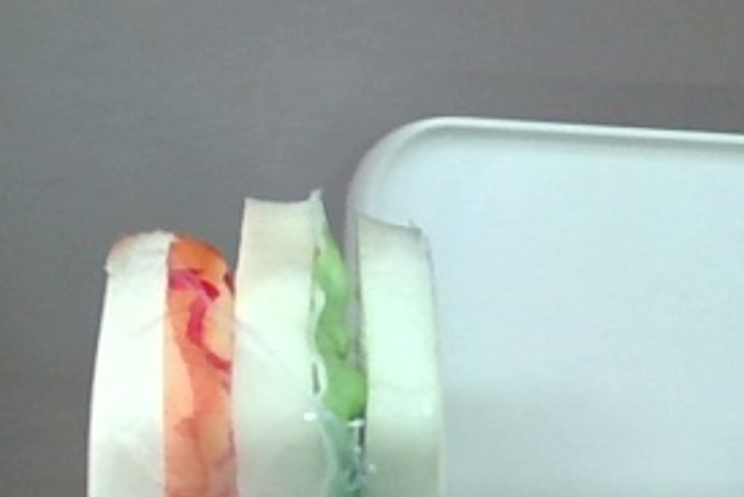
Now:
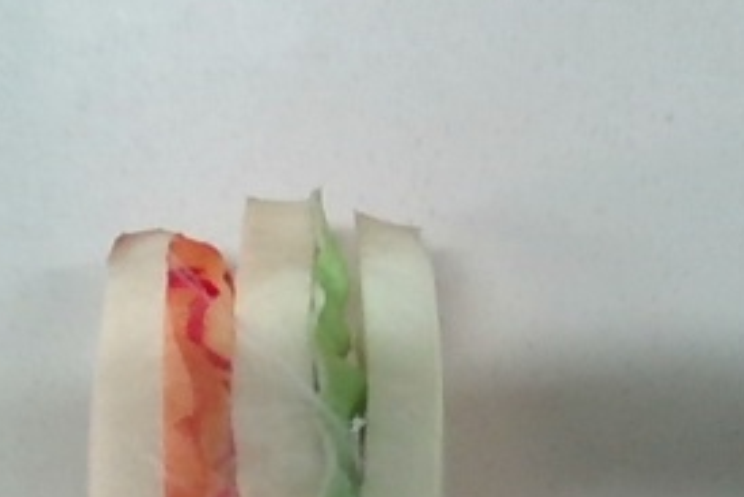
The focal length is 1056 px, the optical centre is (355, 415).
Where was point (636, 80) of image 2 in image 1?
[736, 269]
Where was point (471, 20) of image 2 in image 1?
[660, 229]
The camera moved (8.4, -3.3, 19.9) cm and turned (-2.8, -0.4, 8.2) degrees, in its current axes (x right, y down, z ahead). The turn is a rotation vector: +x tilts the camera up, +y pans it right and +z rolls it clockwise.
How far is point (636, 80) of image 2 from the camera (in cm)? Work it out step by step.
Match in image 1: (736, 269)
Lens distortion: small
Without the rotation = (736, 269) rotated by (2.8, 0.4, -8.2) degrees = (719, 162)
Shift in x = 719 - 636 = 83 px
Pixels from centre = 719 - 355 = 364 px
Depth = (focal length * move right - pixels from centre * move ahead) / shift = (1056 * 8.4 - 364 * 19.9) / 83 = (8870.4 - 7243.6) / 83 = 1626.8 / 83 = 19.6 cm
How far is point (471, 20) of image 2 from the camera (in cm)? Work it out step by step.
Match in image 1: (660, 229)
Lens distortion: small
Without the rotation = (660, 229) rotated by (2.8, 0.4, -8.2) degrees = (638, 132)
Shift in x = 638 - 471 = 167 px
Pixels from centre = 638 - 355 = 283 px
Depth = (focal length * move right - pixels from centre * move ahead) / shift = (1056 * 8.4 - 283 * 19.9) / 167 = (8870.4 - 5631.7) / 167 = 3238.7 / 167 = 19.4 cm
